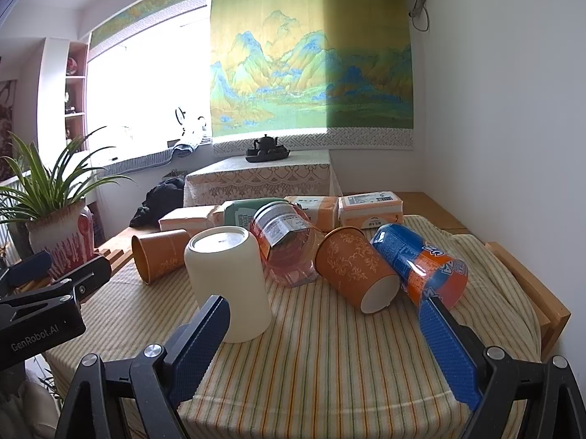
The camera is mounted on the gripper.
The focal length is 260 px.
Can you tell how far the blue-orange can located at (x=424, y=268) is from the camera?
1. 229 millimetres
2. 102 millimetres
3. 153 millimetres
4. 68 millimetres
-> 1. 229 millimetres
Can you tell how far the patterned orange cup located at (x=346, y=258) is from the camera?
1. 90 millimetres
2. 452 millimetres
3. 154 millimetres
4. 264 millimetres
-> 4. 264 millimetres
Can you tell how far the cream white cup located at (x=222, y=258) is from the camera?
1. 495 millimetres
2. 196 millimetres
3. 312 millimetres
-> 2. 196 millimetres
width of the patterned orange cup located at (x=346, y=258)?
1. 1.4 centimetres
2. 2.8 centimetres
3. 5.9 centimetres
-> 3. 5.9 centimetres
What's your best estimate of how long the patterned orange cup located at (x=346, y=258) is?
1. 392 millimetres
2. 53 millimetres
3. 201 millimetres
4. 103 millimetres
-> 4. 103 millimetres
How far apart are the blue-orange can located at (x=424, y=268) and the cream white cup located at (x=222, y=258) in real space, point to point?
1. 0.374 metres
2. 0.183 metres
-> 2. 0.183 metres
